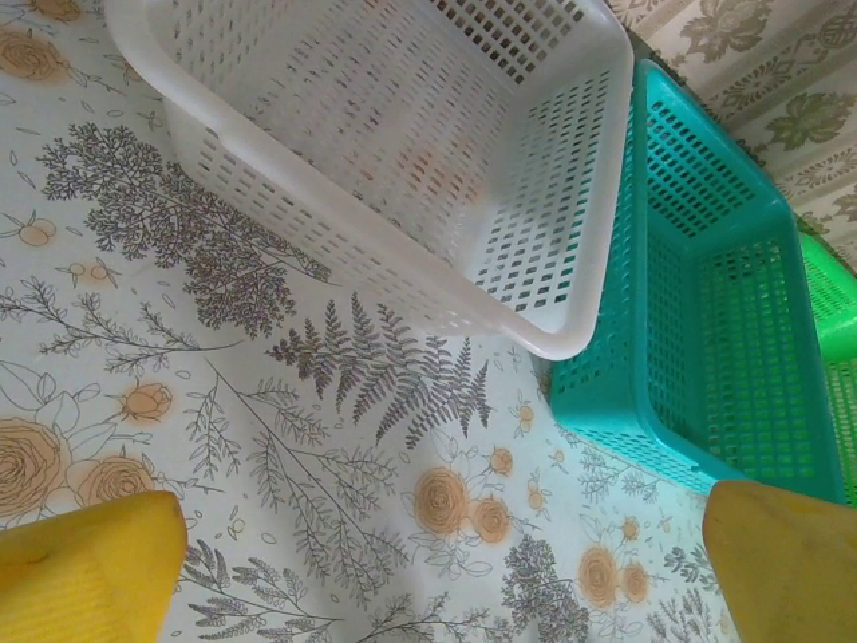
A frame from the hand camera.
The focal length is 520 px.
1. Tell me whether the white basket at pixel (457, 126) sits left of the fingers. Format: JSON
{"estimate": false}
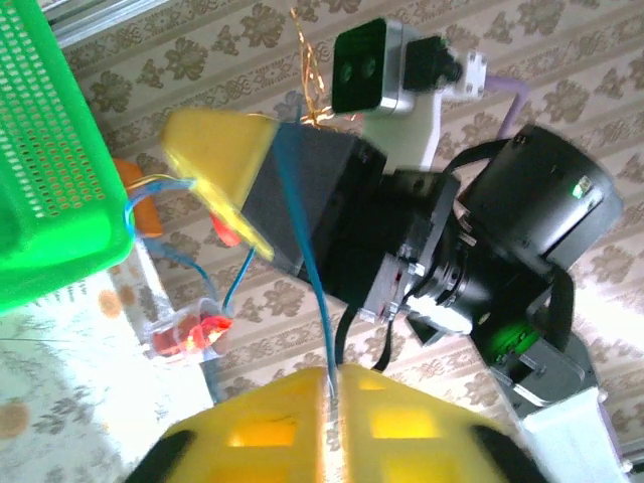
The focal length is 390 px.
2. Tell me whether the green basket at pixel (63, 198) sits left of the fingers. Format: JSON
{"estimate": true}
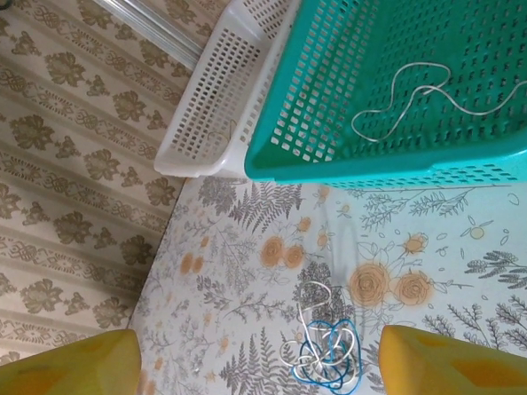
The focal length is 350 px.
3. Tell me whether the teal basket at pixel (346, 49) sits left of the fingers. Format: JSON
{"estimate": false}
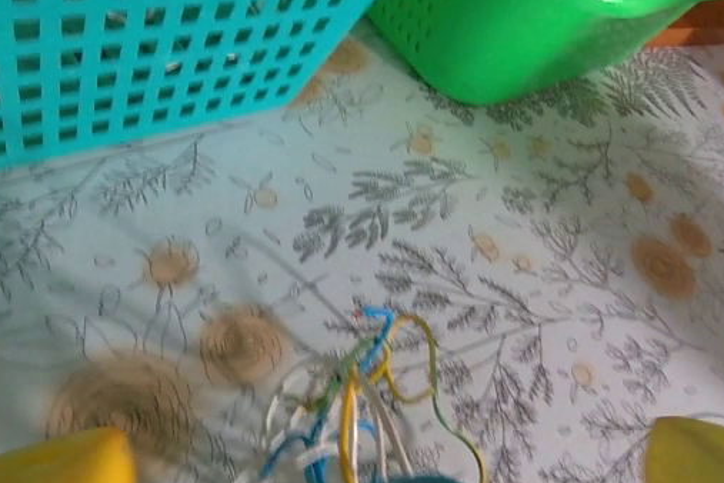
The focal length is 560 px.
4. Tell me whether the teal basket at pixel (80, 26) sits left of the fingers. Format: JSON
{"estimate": true}
